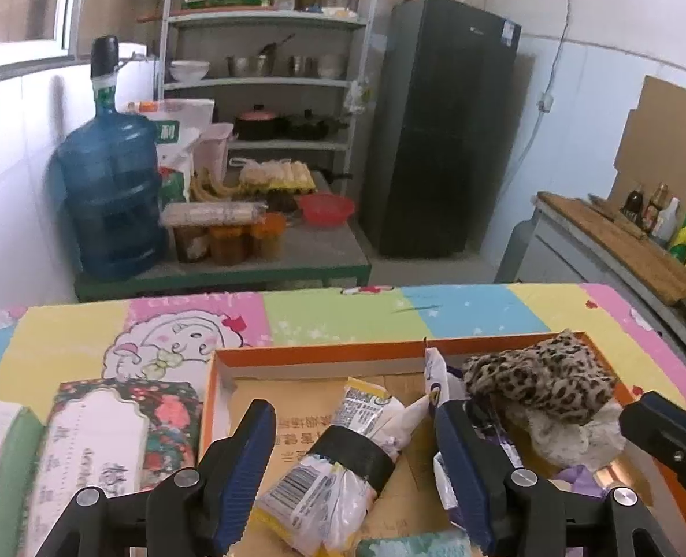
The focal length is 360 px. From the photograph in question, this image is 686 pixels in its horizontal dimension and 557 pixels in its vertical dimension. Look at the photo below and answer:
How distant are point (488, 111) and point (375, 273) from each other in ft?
3.62

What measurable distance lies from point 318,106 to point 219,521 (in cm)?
217.7

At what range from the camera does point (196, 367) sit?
232mm

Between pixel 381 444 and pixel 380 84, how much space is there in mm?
2113

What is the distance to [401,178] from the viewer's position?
1.81 metres

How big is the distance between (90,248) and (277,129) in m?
1.27

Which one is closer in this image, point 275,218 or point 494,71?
point 275,218

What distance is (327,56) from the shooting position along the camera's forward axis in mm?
1760

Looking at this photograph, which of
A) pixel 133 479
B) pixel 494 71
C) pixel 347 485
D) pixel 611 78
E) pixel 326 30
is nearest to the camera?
pixel 133 479

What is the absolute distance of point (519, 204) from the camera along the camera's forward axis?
72.95 inches

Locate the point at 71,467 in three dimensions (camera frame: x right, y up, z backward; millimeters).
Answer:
(-117, -75, -102)

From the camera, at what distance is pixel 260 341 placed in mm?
263

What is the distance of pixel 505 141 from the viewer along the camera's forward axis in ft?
5.97

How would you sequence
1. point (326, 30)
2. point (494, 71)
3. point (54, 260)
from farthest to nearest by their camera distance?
point (326, 30), point (494, 71), point (54, 260)

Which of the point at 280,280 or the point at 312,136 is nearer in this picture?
the point at 280,280

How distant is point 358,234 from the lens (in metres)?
2.21

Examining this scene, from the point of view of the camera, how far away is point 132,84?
1.08 metres

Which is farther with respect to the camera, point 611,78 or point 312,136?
point 312,136

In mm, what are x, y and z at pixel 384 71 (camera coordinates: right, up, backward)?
(220, 1206, -1815)

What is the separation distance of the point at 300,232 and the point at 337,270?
0.20 meters

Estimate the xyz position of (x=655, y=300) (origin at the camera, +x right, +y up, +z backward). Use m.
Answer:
(0.746, -0.028, -0.613)

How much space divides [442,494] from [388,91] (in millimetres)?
1990

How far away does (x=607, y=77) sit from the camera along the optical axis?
111.0cm
